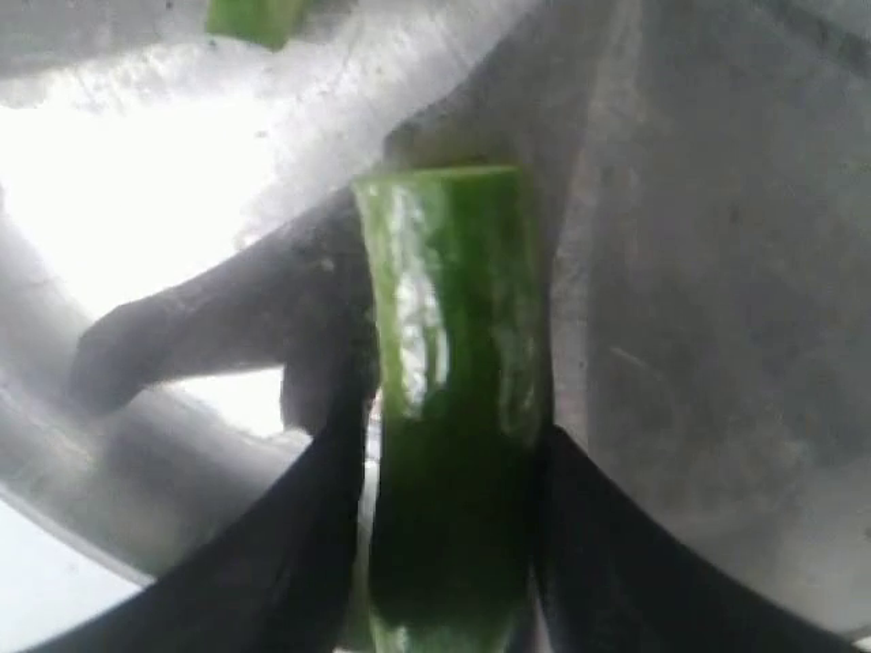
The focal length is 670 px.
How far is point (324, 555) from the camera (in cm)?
9.4
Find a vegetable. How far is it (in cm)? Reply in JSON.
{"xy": [449, 301], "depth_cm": 9.1}
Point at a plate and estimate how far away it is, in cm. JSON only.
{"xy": [721, 272], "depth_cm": 11.3}
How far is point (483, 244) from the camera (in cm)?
9.1
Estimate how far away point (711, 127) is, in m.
0.106
